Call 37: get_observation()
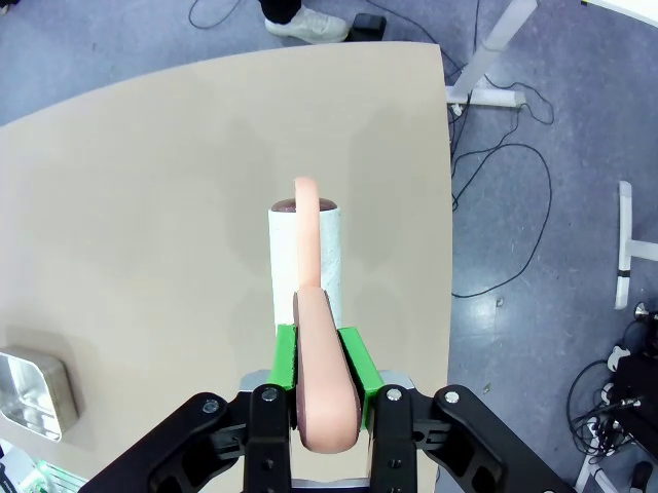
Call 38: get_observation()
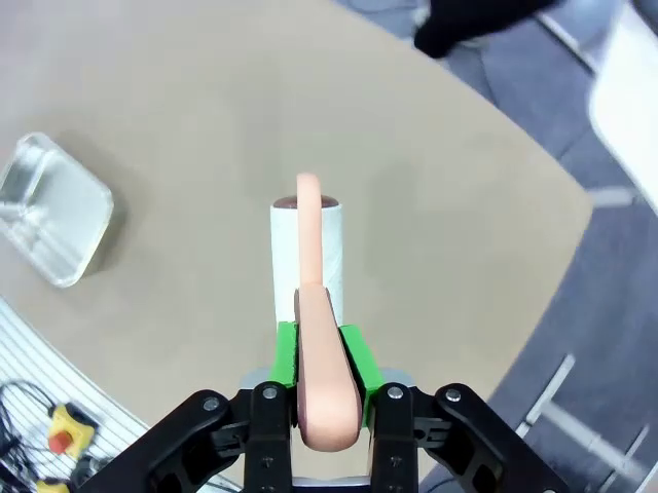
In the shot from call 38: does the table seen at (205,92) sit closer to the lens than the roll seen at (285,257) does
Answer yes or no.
no
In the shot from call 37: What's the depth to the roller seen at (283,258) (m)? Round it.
About 0.20 m from the camera.
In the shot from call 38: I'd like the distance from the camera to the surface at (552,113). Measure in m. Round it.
Somewhere near 1.34 m.
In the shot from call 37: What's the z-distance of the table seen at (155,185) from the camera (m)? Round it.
I'd estimate 0.39 m.
